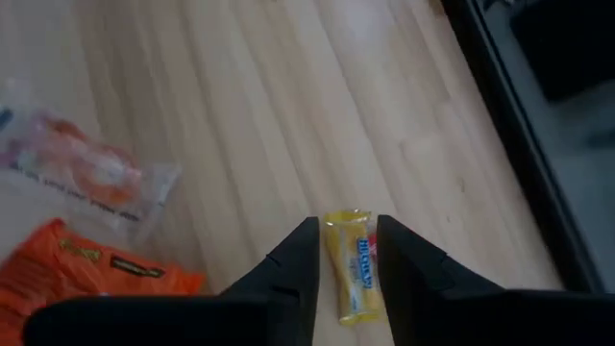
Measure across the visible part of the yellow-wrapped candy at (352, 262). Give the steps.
True span ~ 6.1 cm
Endpoints: (345, 211), (360, 321)
Span in the image = sqrt((360 - 345)**2 + (321 - 211)**2) = 111 px
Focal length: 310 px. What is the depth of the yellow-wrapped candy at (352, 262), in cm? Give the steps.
Distance from the camera = focal length * true span / span in the image = 310 * 6.1 / 111 = 17.0 cm
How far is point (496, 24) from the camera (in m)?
0.267
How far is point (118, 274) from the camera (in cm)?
12.0
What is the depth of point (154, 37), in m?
0.164
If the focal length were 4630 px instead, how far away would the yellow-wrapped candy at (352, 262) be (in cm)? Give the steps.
Distance from the camera = focal length * true span / span in the image = 4630 * 6.1 / 111 = 254.4 cm
